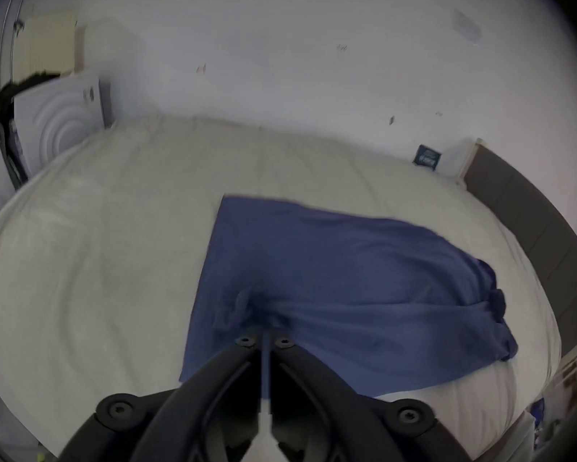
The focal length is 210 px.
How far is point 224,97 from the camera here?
2.818ft

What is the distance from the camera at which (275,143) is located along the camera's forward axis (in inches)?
26.73

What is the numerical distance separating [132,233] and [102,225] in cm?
7.4

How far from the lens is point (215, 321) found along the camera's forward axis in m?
0.207

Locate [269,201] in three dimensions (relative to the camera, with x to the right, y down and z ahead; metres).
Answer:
(-0.036, -0.057, 0.386)

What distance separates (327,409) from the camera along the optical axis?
46 millimetres

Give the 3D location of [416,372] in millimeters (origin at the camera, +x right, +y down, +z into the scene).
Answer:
(177, 184, 198)

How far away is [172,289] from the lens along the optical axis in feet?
0.725

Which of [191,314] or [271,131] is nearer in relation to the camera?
[191,314]

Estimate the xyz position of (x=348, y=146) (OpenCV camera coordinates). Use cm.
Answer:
(27.8, -38.7, 87.5)

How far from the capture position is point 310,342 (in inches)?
8.42

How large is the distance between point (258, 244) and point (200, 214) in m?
0.118

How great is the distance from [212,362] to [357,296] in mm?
246

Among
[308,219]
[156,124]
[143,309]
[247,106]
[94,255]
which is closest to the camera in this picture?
[143,309]

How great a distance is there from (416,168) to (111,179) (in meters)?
1.201

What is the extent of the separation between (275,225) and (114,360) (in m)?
0.301

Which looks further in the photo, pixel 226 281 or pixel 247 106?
pixel 247 106

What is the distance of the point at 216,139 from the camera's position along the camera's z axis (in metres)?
0.611

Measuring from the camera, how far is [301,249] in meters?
0.314

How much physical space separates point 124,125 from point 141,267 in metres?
0.873

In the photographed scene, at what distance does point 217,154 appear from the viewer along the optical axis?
0.517 m

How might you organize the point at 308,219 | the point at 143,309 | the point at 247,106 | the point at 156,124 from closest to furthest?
the point at 143,309
the point at 308,219
the point at 156,124
the point at 247,106

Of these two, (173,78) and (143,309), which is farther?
(173,78)
